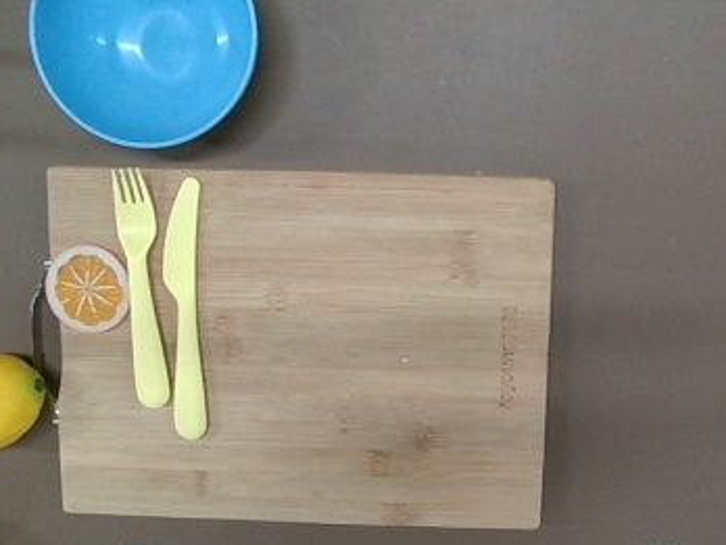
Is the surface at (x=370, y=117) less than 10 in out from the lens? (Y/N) N
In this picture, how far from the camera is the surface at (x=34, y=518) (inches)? That's 23.6 in.
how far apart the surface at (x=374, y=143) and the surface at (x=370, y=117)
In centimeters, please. roughly 1.6 cm
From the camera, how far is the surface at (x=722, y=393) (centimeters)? Estimated at 52.3 cm.
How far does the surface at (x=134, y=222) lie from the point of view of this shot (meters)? 0.540 m from the camera.
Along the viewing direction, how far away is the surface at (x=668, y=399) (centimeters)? 52.8 cm or so.
